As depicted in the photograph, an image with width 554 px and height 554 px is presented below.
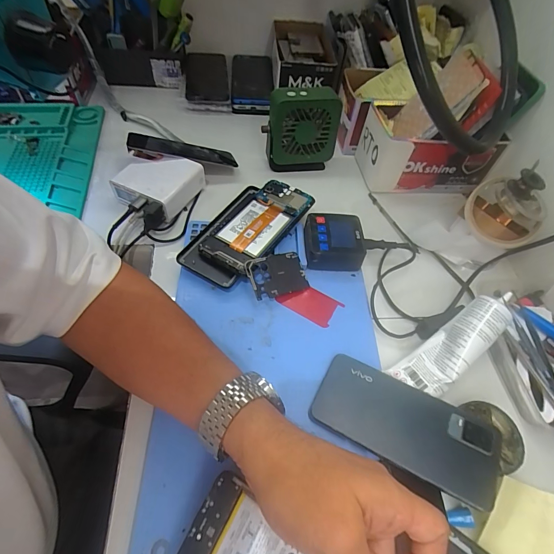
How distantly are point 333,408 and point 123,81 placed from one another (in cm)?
71.9

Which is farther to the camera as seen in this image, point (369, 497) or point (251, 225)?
point (251, 225)

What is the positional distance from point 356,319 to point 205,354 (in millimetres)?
190

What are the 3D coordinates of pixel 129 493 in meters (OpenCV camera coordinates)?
(-0.123, 0.180, 0.282)

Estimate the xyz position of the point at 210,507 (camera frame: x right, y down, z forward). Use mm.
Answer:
(-48, 167, 245)

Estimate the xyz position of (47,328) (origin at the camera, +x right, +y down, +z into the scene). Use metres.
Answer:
(-0.197, 0.044, 0.290)

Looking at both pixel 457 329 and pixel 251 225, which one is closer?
pixel 457 329

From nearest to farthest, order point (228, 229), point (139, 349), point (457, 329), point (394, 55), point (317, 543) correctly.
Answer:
point (317, 543) < point (139, 349) < point (457, 329) < point (228, 229) < point (394, 55)

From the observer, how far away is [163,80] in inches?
25.44

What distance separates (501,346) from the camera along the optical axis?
0.348 meters

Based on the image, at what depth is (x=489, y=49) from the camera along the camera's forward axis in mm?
471

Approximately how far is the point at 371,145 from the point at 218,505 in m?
0.478

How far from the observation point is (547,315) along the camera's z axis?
0.376 metres

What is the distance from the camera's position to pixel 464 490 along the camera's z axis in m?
0.274

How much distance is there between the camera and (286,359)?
0.346 metres

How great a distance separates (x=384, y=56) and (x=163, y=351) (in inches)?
22.64

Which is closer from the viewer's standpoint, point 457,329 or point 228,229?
point 457,329

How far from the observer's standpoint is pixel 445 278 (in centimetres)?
43.4

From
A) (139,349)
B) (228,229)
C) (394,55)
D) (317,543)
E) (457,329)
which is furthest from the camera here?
(394,55)

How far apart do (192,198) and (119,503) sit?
1.155 feet

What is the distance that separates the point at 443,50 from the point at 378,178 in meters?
0.266

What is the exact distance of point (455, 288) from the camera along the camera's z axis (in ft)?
1.396

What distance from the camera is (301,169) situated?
52.8 cm
